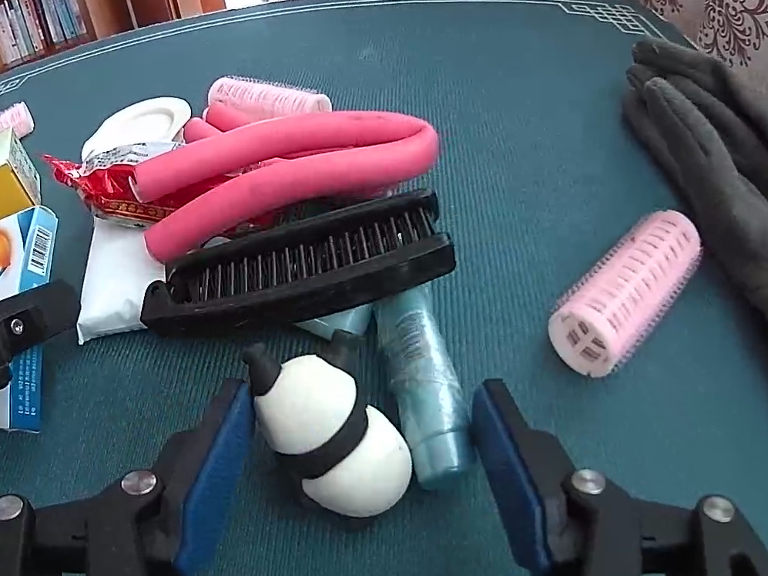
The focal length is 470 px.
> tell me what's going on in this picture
a gripper with blue pads is positioned around a small panda figure on a green surface, with hair rollers, a black folding brush, bendy pink rods, packets and dark gloves lying around.
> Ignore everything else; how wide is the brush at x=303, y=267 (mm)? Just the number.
33
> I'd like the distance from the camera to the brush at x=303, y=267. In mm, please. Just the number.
148
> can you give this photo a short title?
gripper over a cluttered green surface
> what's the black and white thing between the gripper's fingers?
it's a small toy panda.
